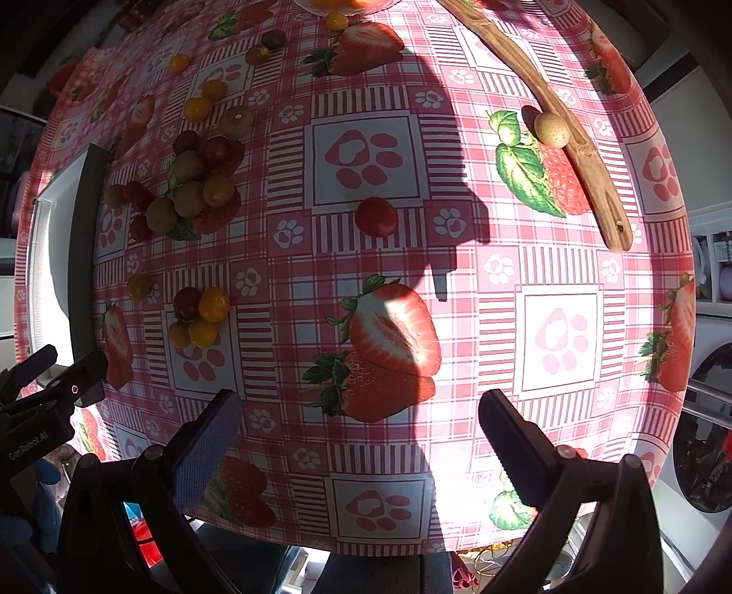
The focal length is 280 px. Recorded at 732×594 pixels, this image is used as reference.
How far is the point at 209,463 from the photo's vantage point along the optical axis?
2.92 inches

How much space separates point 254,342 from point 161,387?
110 mm

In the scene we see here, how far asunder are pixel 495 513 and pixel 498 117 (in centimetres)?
29.7

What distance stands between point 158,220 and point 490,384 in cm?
25.7

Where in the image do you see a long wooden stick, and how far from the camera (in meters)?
[551, 105], 0.132 meters

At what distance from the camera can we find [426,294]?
162 mm

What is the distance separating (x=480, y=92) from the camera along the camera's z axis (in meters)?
0.148

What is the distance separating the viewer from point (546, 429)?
0.510ft

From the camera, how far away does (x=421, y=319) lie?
0.533ft

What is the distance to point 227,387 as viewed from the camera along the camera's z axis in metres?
0.180

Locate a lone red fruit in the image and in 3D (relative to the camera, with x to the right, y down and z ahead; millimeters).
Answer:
(376, 216), at (8, -51, 146)

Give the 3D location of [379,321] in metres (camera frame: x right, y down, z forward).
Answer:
(0.011, 0.007, 0.165)

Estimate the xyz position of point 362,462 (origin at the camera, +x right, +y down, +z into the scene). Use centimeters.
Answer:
(0.0, 10.3, 17.0)

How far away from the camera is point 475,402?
16.1 cm

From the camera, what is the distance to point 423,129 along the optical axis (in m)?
0.155

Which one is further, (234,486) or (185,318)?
(234,486)

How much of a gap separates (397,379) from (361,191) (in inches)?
4.61

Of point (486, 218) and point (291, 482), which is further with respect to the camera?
point (291, 482)
